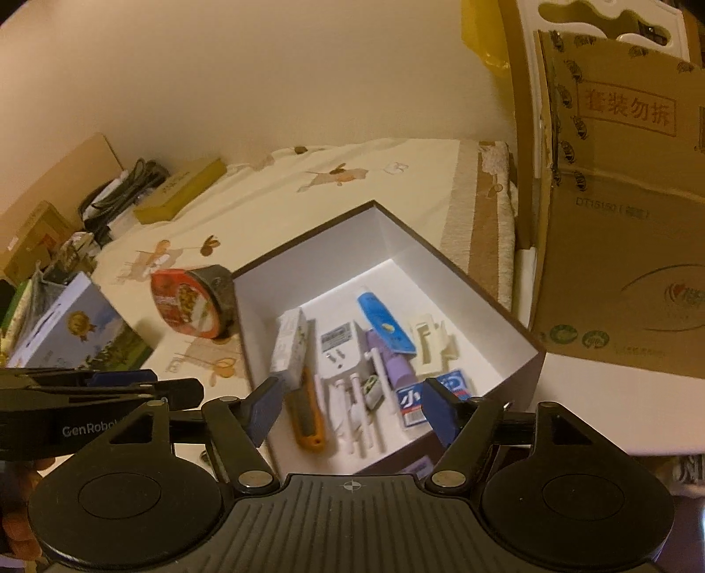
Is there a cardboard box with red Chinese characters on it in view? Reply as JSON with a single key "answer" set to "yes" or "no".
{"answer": "yes"}
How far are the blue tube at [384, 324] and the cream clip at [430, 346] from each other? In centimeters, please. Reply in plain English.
~7.8 centimeters
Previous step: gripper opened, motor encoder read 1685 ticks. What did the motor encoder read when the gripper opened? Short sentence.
The motor encoder read 1685 ticks.
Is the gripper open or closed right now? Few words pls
open, holding nothing
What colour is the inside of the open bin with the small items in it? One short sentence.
The inside of the bin is white.
